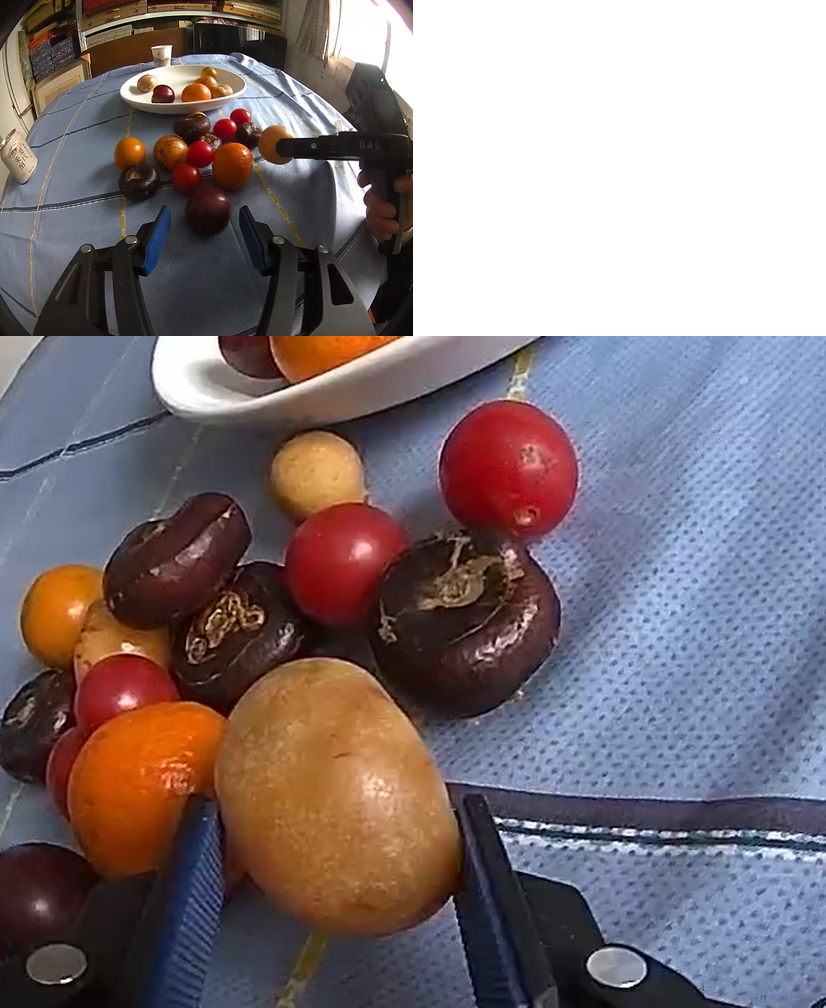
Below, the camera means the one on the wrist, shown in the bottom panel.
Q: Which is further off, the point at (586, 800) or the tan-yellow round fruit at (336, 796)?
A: I'd go with the point at (586, 800).
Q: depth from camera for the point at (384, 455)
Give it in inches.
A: It's 9.1 inches away.
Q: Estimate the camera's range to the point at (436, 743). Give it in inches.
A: Roughly 6.6 inches from the viewpoint.
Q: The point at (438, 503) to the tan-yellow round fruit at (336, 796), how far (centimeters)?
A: Roughly 11.6 centimeters.
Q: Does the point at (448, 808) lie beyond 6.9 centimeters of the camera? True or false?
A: True
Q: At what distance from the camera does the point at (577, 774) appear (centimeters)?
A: 14.6 centimeters.
